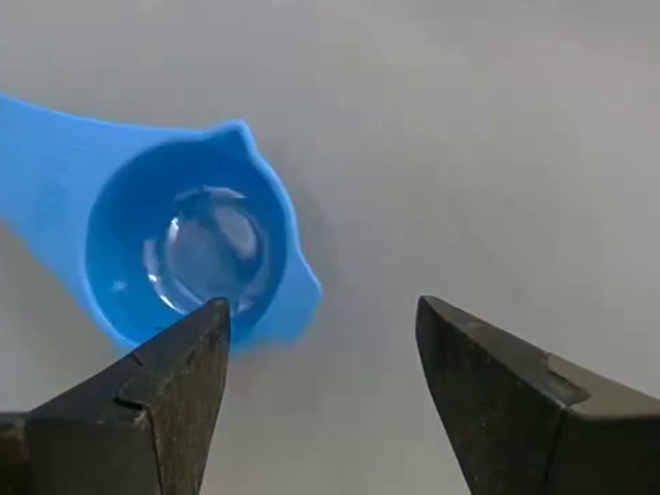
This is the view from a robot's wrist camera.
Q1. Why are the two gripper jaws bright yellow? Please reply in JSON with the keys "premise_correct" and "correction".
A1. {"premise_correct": false, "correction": "The gripper jaws are dark, close to black, not bright yellow."}

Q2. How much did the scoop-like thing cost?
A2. Can't tell from the photo

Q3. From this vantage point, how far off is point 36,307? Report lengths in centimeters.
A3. 15.5 centimetres or so.

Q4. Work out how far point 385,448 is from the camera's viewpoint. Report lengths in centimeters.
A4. That's 14.1 centimetres.

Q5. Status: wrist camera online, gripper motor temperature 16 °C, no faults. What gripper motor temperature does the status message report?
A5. The status message reports a gripper motor temperature of 16 °C.

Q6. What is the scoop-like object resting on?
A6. A plain grey surface

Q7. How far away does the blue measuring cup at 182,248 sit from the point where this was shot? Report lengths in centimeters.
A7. 14.3 centimetres, roughly.

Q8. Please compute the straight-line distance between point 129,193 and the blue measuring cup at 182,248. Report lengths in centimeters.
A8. 2.4 centimetres or so.

